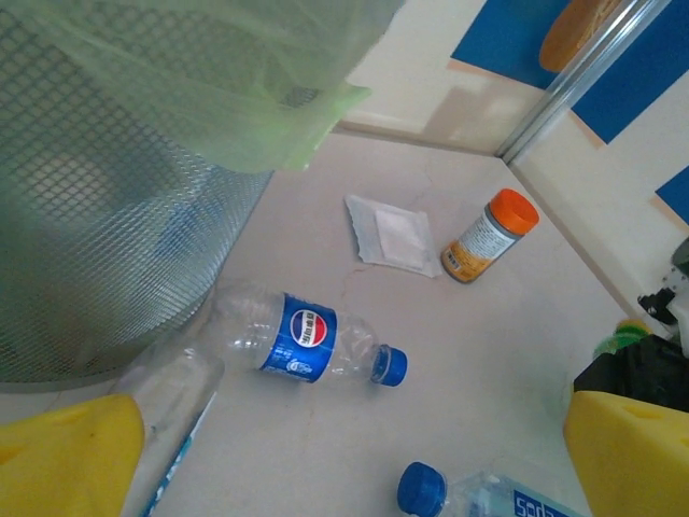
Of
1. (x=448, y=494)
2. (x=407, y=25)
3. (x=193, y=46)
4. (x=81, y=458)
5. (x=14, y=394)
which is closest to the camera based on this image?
(x=81, y=458)

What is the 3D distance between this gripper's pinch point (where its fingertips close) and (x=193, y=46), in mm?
98

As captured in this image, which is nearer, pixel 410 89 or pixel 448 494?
pixel 448 494

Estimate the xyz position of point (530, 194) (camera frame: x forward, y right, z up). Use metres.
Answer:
(0.788, 0.346, 0.119)

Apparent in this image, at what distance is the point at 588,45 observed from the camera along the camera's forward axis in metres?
0.696

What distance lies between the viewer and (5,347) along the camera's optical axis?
0.203m

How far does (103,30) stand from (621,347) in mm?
383

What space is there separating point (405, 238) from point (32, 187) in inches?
15.65

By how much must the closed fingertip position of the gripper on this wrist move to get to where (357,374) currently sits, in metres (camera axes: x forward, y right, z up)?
(0.219, 0.008, -0.051)

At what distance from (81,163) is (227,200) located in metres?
0.078

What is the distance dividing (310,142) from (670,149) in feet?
2.239

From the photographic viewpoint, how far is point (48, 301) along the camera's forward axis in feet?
0.595

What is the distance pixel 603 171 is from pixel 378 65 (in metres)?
0.436

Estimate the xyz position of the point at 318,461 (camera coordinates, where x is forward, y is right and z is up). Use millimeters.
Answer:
(293, -19, -141)

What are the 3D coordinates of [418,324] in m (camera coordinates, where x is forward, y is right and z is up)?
(0.421, 0.073, -0.066)

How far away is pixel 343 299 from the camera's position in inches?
15.67

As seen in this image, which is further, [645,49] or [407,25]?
[645,49]

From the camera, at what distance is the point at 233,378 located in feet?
0.992

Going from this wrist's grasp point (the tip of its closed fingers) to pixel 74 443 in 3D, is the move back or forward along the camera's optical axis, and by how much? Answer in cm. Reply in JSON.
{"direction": "back", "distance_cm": 2.0}

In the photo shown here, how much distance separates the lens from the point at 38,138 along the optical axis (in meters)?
0.118

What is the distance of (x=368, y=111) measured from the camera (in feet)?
2.066

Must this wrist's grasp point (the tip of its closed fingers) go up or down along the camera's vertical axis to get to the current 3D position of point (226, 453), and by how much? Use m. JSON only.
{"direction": "down", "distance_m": 0.091}

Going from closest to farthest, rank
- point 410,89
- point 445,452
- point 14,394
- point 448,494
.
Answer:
1. point 14,394
2. point 448,494
3. point 445,452
4. point 410,89

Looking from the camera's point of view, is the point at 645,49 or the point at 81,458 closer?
the point at 81,458

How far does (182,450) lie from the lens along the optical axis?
216mm

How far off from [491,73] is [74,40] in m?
0.688

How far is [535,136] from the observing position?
2.617 feet
